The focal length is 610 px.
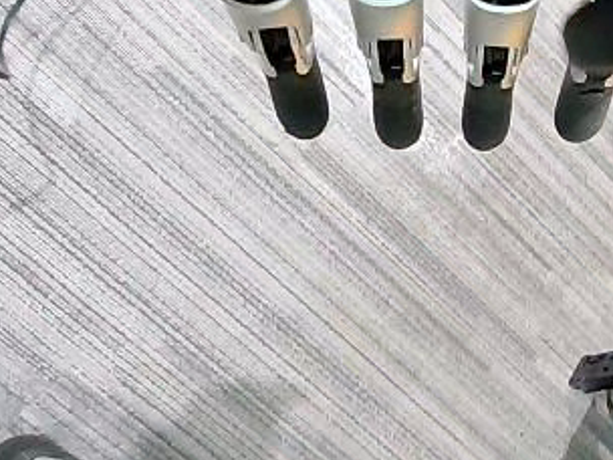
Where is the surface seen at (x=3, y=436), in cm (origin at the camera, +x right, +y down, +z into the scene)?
(-24.0, 17.1, 57.3)

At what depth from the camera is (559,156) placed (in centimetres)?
82.0

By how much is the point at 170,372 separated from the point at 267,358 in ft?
0.29

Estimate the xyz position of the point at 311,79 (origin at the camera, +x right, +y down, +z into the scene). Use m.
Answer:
(0.002, -0.039, 0.164)

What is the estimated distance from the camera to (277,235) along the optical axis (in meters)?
0.67

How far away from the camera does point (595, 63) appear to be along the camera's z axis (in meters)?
0.07

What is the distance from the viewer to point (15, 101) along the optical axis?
65.2cm

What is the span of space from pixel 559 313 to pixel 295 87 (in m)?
0.67

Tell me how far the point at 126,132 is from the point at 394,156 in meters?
0.29

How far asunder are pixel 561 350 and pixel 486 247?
16.2 cm

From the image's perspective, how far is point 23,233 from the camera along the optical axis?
2.037 ft

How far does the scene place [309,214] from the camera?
0.69 metres

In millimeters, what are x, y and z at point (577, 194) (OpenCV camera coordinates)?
(380, -51, 805)

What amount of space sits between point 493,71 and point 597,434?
685 mm

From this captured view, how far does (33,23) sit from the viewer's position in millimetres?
676

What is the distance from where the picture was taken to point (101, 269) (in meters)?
0.63

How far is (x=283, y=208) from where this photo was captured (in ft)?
2.24
